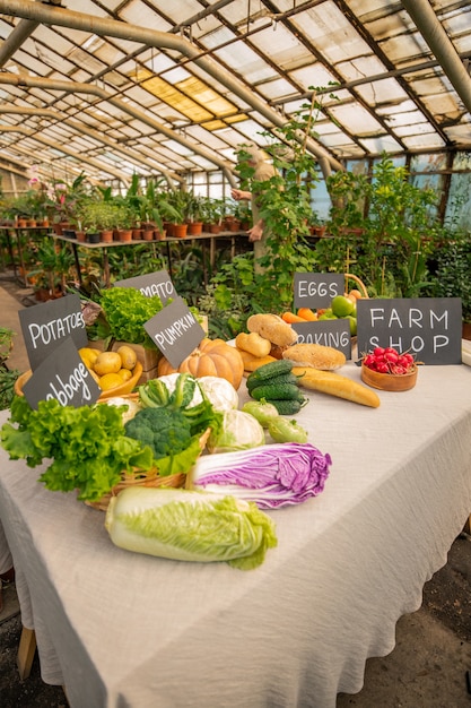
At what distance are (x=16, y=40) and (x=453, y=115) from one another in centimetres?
628

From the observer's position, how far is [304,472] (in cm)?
89

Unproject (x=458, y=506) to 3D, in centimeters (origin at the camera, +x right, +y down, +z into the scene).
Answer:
(79, 54, 141)

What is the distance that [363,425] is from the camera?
1.23 m

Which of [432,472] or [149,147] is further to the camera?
[149,147]

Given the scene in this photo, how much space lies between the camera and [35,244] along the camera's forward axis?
7.41m

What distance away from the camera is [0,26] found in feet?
23.9

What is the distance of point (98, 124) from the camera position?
11398 millimetres

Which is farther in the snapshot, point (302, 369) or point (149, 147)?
point (149, 147)

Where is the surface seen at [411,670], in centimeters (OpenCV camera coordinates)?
(61, 109, 136)

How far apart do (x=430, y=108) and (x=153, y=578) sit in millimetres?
7043

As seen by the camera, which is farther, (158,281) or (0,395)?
(0,395)

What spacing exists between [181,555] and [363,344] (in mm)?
1191

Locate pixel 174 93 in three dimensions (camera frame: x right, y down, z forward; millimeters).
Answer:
(-1204, -5140, 7824)

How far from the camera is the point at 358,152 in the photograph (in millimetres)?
7695

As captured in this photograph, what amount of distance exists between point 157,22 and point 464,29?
164 inches

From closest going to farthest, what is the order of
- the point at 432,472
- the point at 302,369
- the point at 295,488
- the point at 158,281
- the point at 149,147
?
1. the point at 295,488
2. the point at 432,472
3. the point at 302,369
4. the point at 158,281
5. the point at 149,147

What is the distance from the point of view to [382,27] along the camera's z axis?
4609 mm

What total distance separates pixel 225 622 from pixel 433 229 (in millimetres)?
5305

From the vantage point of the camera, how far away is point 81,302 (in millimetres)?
1439

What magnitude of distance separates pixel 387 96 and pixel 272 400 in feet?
20.6

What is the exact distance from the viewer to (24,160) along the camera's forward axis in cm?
1981

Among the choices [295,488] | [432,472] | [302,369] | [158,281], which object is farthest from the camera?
[158,281]
